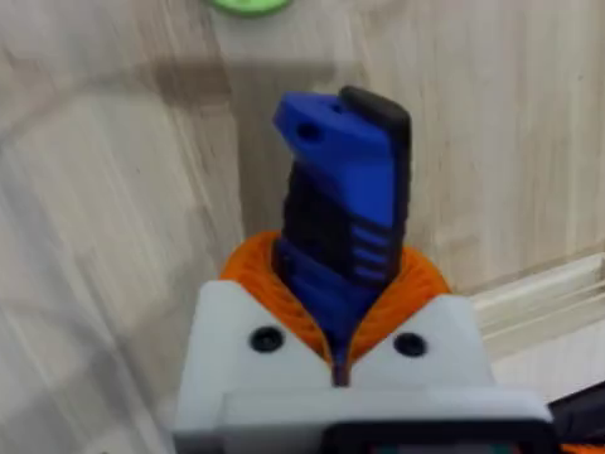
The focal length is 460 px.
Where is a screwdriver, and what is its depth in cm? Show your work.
Pixel: (342, 207)
Opposite edges: (281, 236), (402, 236)
Size in the image = 402 - 281 = 121 px
Physical size ≈ 4.5 cm
Depth = focal length · physical size / size in the image = 460 · 4.5 / 121 = 17.1 cm
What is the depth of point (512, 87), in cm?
37.6
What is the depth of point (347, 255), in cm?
16.7
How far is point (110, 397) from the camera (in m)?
0.367
